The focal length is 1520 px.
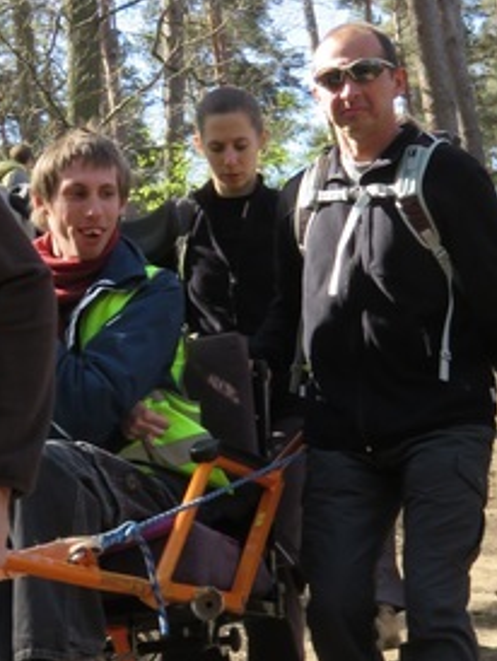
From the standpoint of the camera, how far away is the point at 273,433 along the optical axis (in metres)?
4.78

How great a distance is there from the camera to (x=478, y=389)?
3861 mm

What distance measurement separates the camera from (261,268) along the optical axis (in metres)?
5.08

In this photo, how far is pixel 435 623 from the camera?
3614 mm

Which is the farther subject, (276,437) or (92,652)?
(276,437)

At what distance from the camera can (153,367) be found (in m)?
3.97

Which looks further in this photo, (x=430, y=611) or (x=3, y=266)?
(x=430, y=611)

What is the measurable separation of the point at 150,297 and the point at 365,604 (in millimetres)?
979

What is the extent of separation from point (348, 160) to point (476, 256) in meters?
0.49

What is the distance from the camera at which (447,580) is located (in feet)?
12.0

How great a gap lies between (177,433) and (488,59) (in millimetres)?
33400

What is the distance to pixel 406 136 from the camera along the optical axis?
13.2 feet

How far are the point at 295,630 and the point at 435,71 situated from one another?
7.85 meters

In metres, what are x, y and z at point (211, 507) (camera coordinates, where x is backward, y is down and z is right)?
(-4.10, 0.48, -0.10)

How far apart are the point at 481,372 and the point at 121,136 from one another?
8.37 metres

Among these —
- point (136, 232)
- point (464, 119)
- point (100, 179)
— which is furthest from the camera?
point (464, 119)

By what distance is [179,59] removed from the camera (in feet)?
39.7

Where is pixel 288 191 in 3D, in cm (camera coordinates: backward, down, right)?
(-453, -41, 12)

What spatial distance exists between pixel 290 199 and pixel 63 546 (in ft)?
5.07

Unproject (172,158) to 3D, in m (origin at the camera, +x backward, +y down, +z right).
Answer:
(-11.94, -1.35, -0.60)

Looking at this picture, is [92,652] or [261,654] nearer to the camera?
[92,652]

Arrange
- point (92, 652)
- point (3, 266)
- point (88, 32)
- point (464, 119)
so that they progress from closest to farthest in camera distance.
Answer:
1. point (3, 266)
2. point (92, 652)
3. point (88, 32)
4. point (464, 119)

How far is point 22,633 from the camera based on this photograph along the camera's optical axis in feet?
10.7
